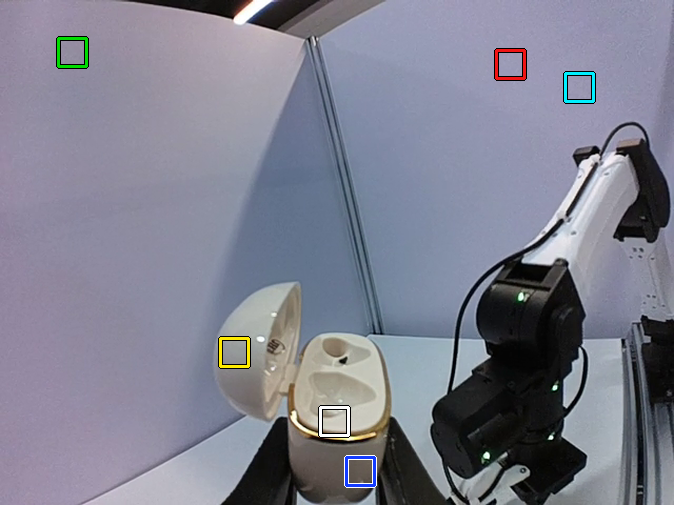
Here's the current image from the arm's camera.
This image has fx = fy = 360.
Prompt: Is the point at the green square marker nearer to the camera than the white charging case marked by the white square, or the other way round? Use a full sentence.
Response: The white charging case marked by the white square and the point at the green square marker differ in depth, and the closer of them is the white charging case marked by the white square.

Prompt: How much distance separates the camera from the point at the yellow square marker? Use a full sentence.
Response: The point at the yellow square marker has a depth from the camera of 0.077 meters.

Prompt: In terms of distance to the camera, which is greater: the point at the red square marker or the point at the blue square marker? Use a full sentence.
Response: Checking the point at the red square marker against the point at the blue square marker, the farther from the camera turns out to be the point at the red square marker.

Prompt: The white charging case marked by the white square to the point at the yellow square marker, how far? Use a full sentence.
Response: Measured point to point, the white charging case marked by the white square and the point at the yellow square marker are 0.028 meters apart.

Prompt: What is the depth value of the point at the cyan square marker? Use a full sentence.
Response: From the lens, the point at the cyan square marker is about 0.595 meters away.

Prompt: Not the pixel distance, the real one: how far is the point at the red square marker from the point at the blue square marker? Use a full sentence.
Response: distance from the point at the red square marker to the point at the blue square marker is roughly 0.871 meters

